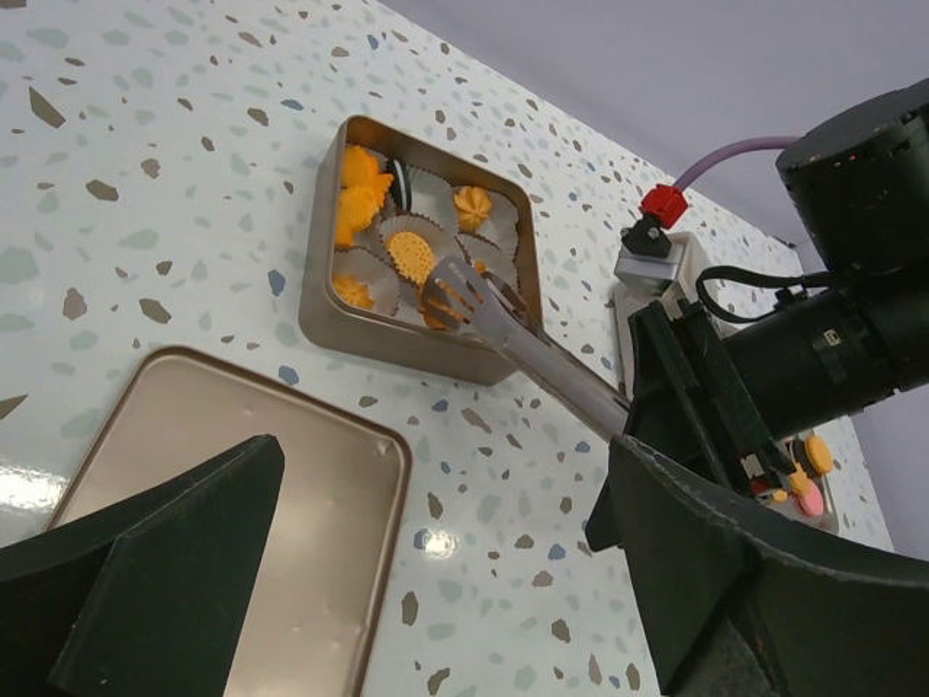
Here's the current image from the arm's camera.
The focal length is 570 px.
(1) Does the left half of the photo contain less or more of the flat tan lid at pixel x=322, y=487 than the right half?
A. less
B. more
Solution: B.
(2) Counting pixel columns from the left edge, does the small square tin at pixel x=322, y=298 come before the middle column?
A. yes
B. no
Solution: A.
